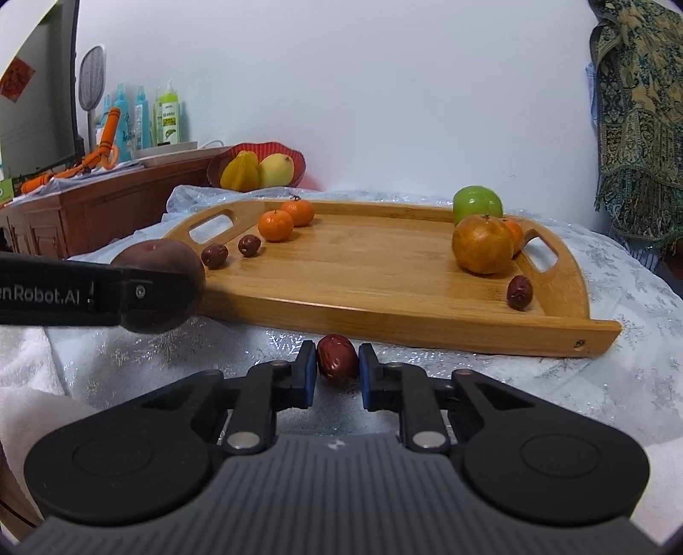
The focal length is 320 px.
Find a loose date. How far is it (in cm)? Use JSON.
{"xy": [337, 355], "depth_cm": 13.7}
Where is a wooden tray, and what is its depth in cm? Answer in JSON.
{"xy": [385, 307], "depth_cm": 17.6}
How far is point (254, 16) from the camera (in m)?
0.636
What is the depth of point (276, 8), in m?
0.615
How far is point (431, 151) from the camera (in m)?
0.674
